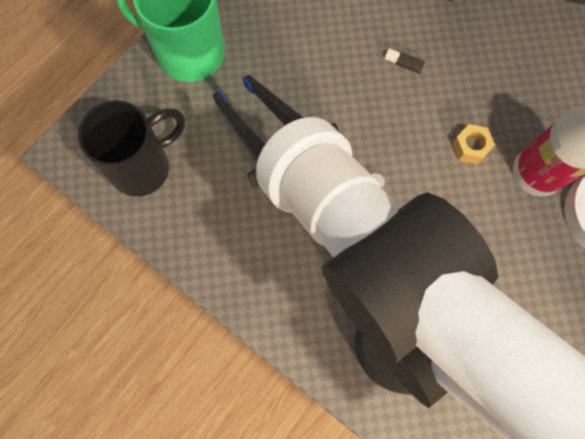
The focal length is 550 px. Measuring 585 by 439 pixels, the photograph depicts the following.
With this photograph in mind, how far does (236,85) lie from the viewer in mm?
674

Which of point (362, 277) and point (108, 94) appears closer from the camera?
point (362, 277)

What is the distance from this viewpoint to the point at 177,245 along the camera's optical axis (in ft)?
2.035

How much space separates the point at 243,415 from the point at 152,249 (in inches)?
27.24

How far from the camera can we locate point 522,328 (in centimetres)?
31.5

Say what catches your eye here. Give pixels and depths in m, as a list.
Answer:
- plug (405, 60): 0.674 m
- nut (478, 136): 0.651 m
- mug (122, 139): 0.633 m

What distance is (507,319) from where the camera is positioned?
0.319m

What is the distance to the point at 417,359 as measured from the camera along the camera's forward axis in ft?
1.380

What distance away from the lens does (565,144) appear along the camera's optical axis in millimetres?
540

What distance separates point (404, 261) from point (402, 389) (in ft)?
0.850

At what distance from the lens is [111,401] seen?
118.9 cm

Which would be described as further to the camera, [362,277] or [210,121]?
[210,121]

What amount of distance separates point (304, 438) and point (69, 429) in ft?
1.652

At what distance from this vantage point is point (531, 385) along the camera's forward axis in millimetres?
298

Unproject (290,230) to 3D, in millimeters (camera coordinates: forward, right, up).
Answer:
(628, -3, -12)

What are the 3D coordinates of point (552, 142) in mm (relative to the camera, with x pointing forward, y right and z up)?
(557, 264, 78)

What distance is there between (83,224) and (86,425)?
1.471 ft

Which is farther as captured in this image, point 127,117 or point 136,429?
point 136,429
